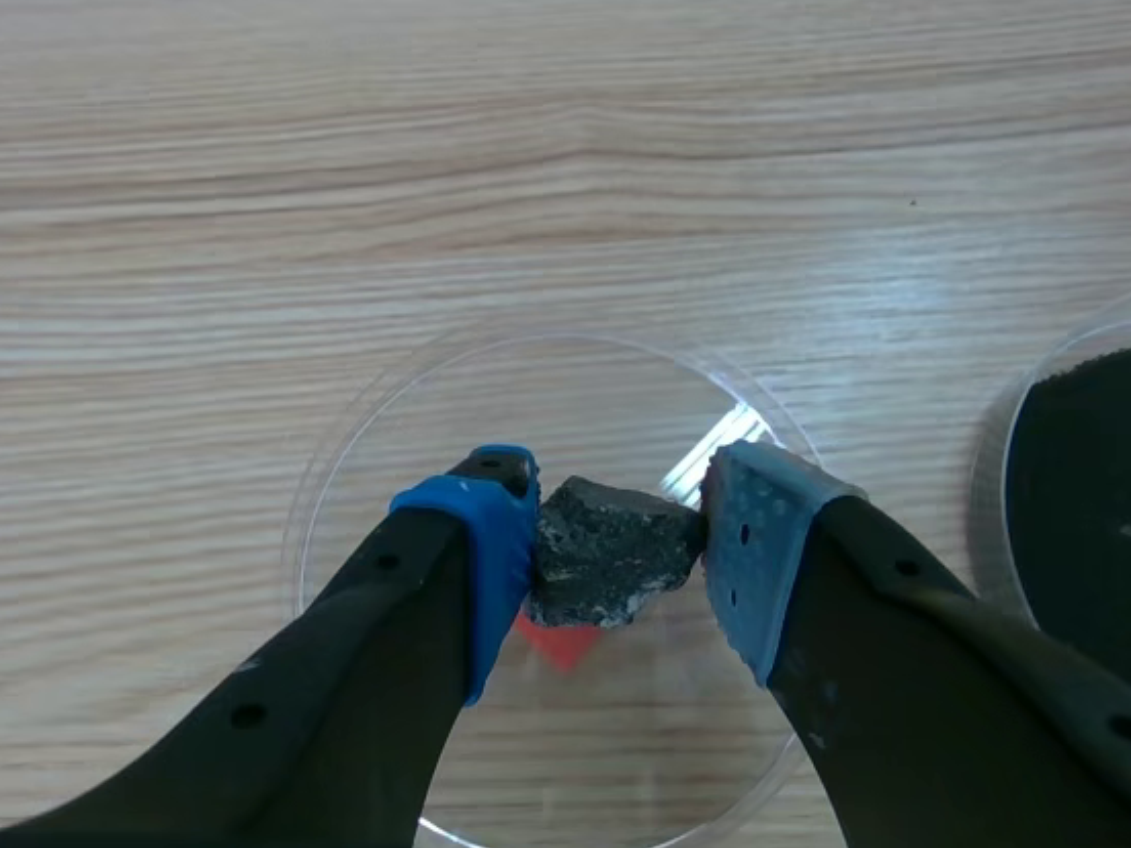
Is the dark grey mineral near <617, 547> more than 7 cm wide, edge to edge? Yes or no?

no

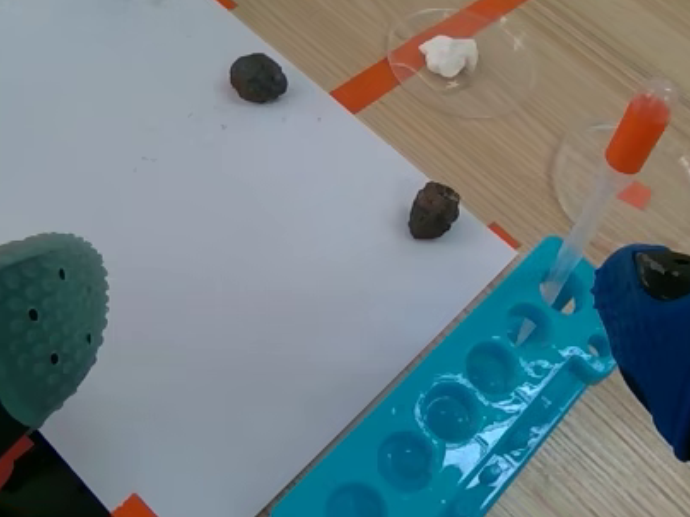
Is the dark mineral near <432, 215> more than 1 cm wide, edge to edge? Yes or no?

yes

